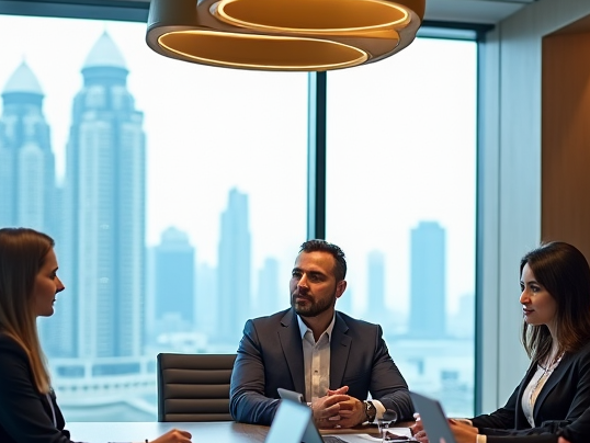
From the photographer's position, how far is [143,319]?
7147mm

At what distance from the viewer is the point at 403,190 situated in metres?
7.57

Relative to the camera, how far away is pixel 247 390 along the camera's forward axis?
4662mm

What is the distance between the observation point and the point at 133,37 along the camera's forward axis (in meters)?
7.17

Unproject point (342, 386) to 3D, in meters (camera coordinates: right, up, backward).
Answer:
(0.20, -0.68, -4.60)

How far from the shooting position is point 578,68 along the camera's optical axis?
6.96m

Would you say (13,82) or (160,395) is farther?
(13,82)

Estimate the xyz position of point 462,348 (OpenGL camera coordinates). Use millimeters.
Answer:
(1139, -862, -7628)

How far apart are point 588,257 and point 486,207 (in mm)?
941

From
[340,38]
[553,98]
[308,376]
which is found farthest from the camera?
[553,98]

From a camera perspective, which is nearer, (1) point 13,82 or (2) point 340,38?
(2) point 340,38

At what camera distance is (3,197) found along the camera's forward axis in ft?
22.7

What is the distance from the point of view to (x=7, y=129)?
22.9ft

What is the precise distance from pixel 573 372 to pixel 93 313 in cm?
391

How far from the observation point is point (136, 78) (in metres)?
7.12

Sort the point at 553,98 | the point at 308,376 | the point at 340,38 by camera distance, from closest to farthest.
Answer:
1. the point at 340,38
2. the point at 308,376
3. the point at 553,98

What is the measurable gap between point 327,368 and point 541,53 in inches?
118

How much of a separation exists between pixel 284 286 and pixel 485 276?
1.39m

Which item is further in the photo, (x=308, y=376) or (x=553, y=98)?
(x=553, y=98)

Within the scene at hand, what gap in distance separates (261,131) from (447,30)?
142cm

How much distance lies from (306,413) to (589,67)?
5.23m

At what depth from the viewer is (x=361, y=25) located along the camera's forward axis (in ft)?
11.3

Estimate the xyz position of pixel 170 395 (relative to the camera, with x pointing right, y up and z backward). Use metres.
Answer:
(-0.56, -0.78, -5.07)
